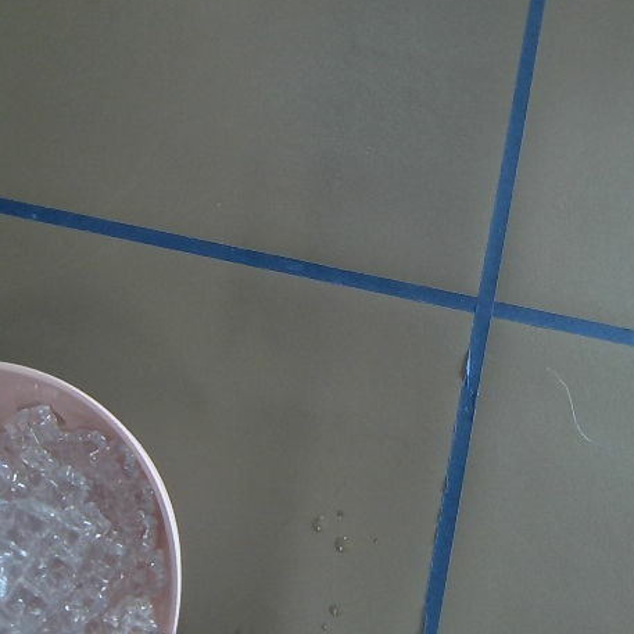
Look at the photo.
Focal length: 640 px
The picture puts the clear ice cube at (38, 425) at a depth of 0.35 meters.
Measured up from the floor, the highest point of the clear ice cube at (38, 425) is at 0.04 meters.
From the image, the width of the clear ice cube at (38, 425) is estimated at 0.03 meters.
